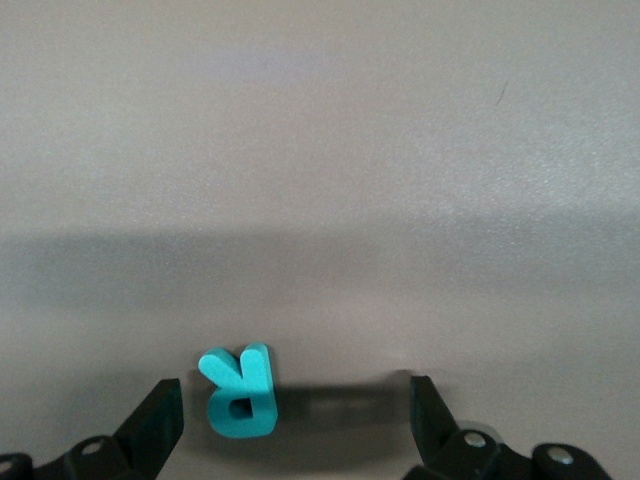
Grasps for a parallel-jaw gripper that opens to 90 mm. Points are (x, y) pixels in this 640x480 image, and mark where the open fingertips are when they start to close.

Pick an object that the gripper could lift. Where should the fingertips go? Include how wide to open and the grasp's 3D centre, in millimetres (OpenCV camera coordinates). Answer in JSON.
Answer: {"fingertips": [[185, 395], [301, 378]], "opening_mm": 48, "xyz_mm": [-31, 58, 154]}

